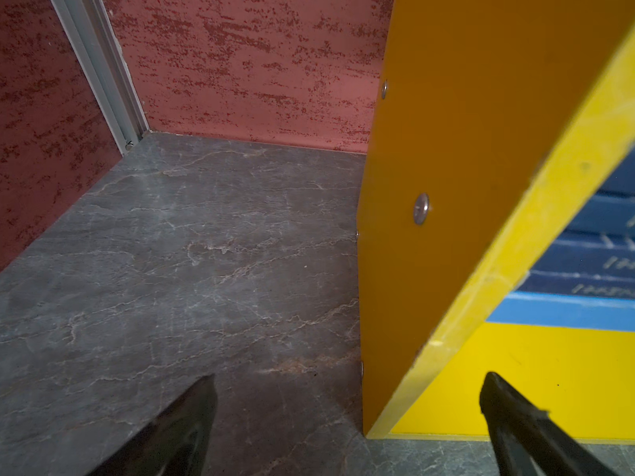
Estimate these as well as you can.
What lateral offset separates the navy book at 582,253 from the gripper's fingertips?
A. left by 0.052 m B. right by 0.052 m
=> B.
